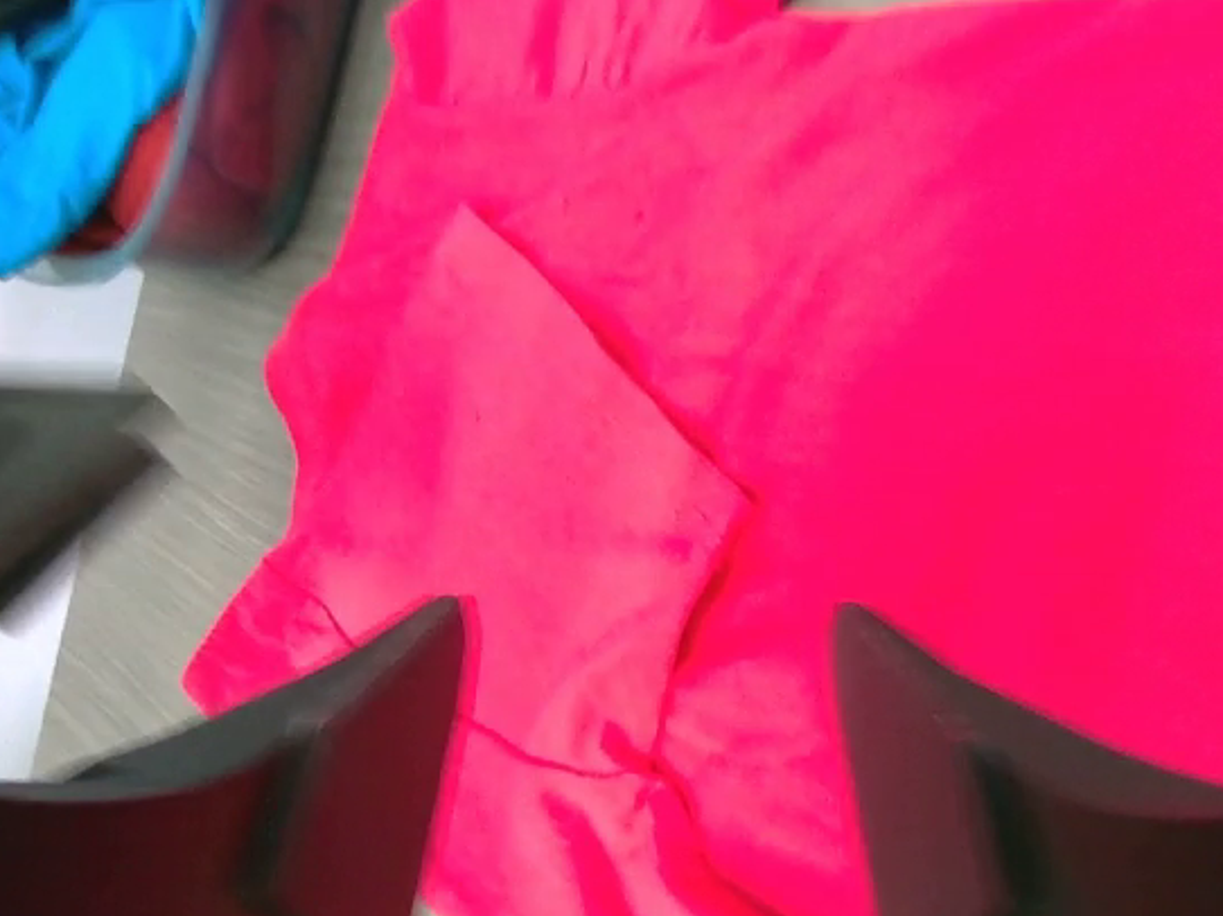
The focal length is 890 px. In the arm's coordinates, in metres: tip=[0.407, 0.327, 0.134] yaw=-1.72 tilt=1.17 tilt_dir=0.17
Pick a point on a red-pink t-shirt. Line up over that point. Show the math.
Red-pink t-shirt: pixel (734, 316)
Spot straight below the gripper: (891, 651)
Gap right in the image ≈ -0.044 m
Gap up in the image ≈ 0.105 m
Image right, in the arm's axes = (cos(yaw), sin(yaw)) = (cos(-1.72), sin(-1.72)) = (-0.149, -0.989)
Image up, in the arm's axes = (-sin(yaw), cos(yaw)) = (0.989, -0.149)
Move = gap right × image right + gap up × image up = -0.044 × (-0.149, -0.989) + 0.105 × (0.989, -0.149) = (0.110, 0.028) m
New position = tip + move = (0.407, 0.327) + (0.110, 0.028) = (0.517, 0.355) m
Distance to move = √(0.110² + 0.028²) = 0.114 m
Lined up before the move (within 0.02 m)? 0.114 ≥ 0.02, so no
